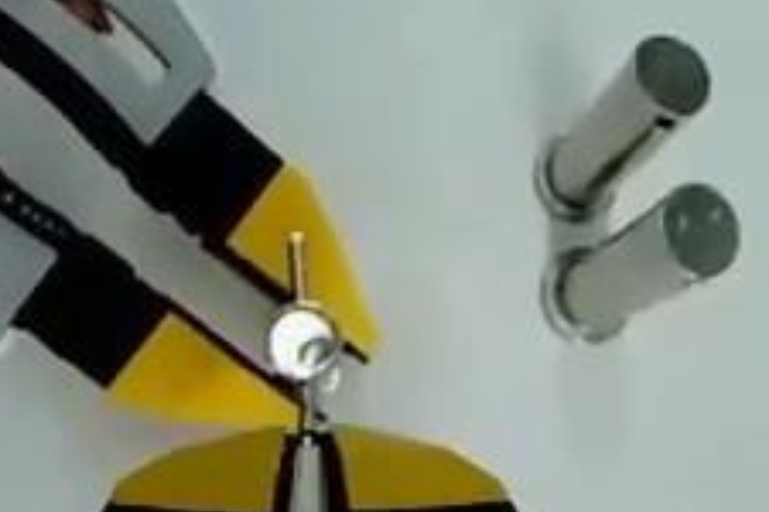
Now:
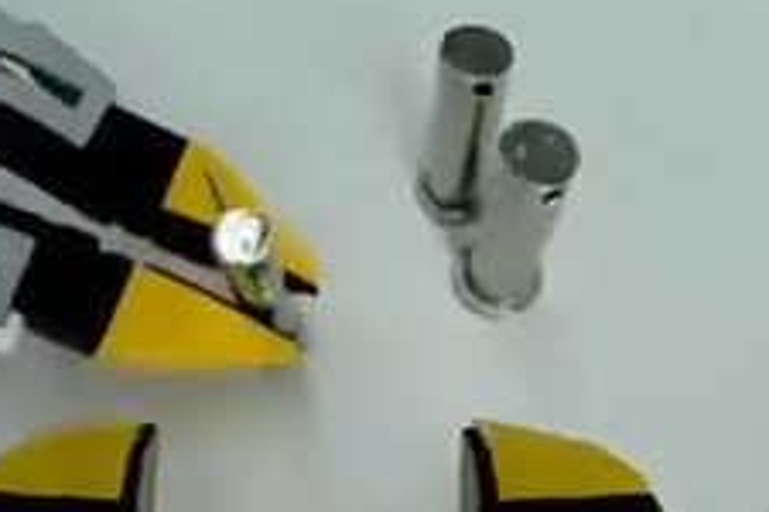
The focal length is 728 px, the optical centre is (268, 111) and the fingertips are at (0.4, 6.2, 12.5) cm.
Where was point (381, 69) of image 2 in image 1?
[536, 14]
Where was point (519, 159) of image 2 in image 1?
[679, 231]
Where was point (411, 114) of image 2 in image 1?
[561, 95]
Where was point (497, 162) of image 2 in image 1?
[652, 216]
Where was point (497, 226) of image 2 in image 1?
[614, 261]
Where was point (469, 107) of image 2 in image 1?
[638, 126]
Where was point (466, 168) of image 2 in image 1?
[602, 172]
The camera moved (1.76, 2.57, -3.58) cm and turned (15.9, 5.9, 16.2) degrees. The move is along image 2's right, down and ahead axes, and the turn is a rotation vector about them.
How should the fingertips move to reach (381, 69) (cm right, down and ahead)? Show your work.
In image 1: (536, 14)
Lens distortion: too large to triangulate
Estimated depth ≈ 26.7 cm
Right of the camera = (x - centre x) · depth / focal length = (381 - 268) · 26.7 / 728 = 4.1 cm
Down from the camera = (y - centre y) · depth / focal length = (69 - 111) · 26.7 / 728 = -1.5 cm
From the fingertips = (right, down, depth) - fingertips = (4.1, -1.5, 26.7) - (0.4, 6.2, 12.5) = (3.7, -7.7, 14.2) cm
Would closing now pinch that exact spot? no
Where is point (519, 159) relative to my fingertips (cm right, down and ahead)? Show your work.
In image 1: (679, 231)
Lens distortion: large, but it mostly cancels out here
Corrected for the turn = (679, 231) rotated by (-15.9, -5.9, -16.2) degrees = (653, 323)
Shift in y = 323 - 159 = 164 px
Pixels from centre = 323 - 111 = 212 px
Depth = (focal length · move down - pixels from centre · move ahead) / shift = (728 · 2.57 - 212 · (-3.58)) / 164 = (1870.96 - (-758.96)) / 164 = 2629.92 / 164 = 16.0 cm
Right of the camera ≈ 5.8 cm
Down from the camera ≈ 1.1 cm
From the fingertips = (right, down, depth) - fingertips = (5.8, 1.1, 16.0) - (0.4, 6.2, 12.5) = (5.4, -5.1, 3.5) cm
Would closing now pinch that exact spot? no
